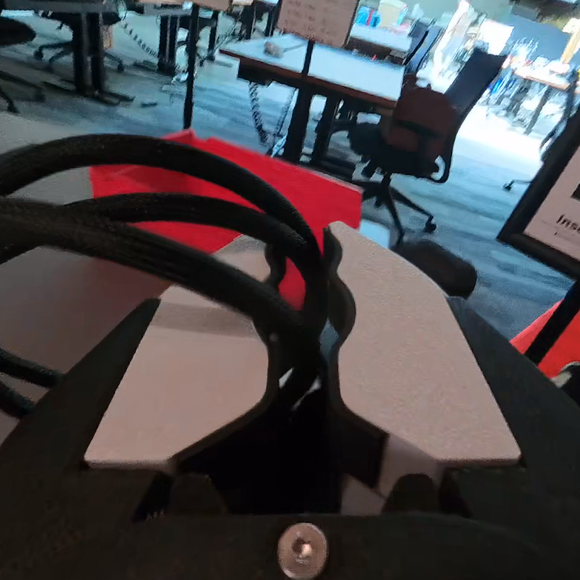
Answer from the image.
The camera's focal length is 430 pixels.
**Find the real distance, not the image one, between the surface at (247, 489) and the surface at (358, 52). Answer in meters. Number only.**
2.892

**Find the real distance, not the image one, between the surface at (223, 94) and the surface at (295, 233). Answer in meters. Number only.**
4.345

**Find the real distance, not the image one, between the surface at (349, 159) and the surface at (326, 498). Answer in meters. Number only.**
3.205

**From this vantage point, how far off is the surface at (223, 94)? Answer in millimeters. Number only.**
3978

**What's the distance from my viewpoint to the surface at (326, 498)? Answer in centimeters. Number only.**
20.8

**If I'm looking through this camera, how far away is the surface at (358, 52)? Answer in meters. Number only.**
2.609

